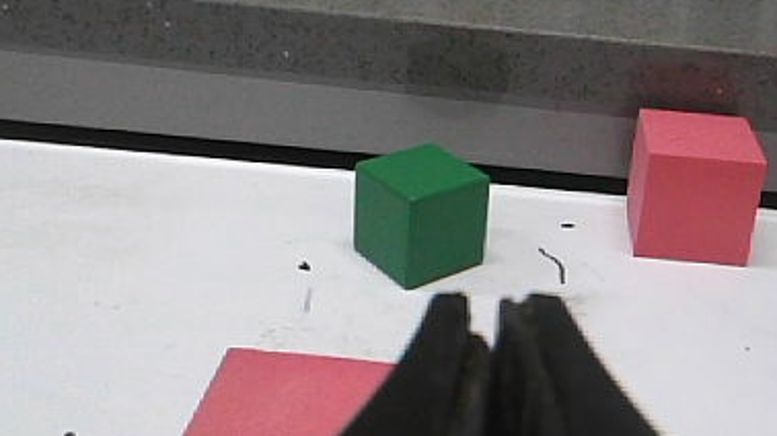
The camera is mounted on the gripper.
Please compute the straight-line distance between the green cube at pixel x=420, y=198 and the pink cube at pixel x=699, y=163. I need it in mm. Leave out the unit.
143
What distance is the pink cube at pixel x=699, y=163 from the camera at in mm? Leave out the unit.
504
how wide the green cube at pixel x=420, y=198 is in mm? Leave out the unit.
64
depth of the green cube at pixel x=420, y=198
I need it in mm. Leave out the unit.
463
